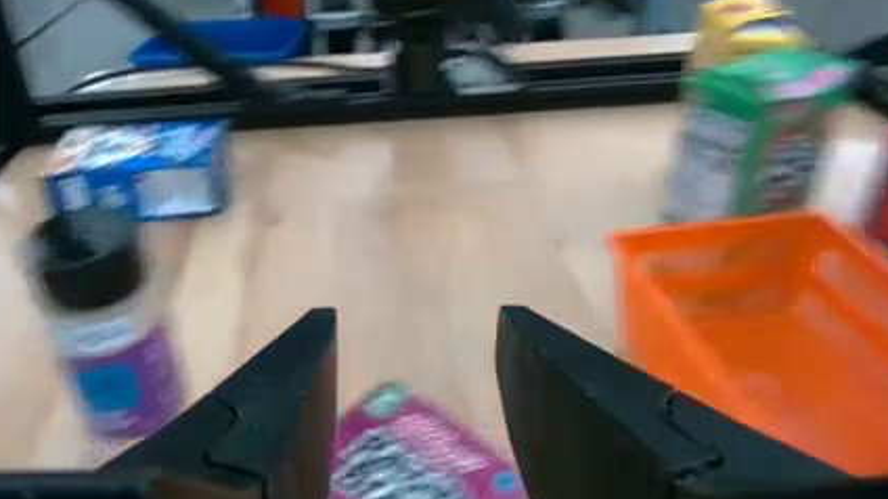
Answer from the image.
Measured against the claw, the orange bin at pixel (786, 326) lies right.
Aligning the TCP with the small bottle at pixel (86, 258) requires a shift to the left.
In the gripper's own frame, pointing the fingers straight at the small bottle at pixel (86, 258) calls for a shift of 105mm left and 44mm down.
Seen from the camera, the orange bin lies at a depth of 343mm.
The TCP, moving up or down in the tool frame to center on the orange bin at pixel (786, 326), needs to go 117mm down.
